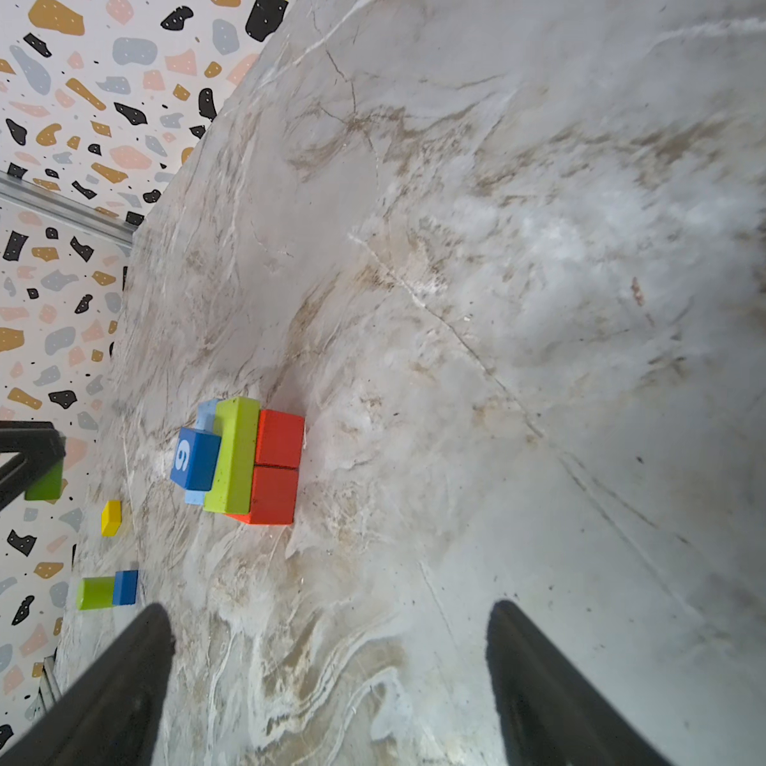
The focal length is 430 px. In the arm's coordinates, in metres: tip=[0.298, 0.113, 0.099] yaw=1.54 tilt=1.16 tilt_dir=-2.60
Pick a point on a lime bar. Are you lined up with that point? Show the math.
Lime bar: pixel (233, 455)
Where the gripper would land if it went straight down: (523, 607)
Error right in the picture ≈ -0.129 m
Error up in the picture ≈ 0.067 m
Picture right, in the arm's axes = (cos(yaw), sin(yaw)) = (cos(1.54), sin(1.54)) = (0.031, 1.000)
Picture up, in the arm's axes = (-sin(yaw), cos(yaw)) = (-1.000, 0.031)
Move = error right × picture right + error up × picture up = -0.129 × (0.031, 1.000) + 0.067 × (-1.000, 0.031) = (-0.071, -0.127) m
New position = tip + move = (0.298, 0.113) + (-0.071, -0.127) = (0.227, -0.014) m
Length of the move = √((-0.071)² + (-0.127)²) = 0.145 m
Lined up (within 0.02 m)? 0.145 ≥ 0.02, so no
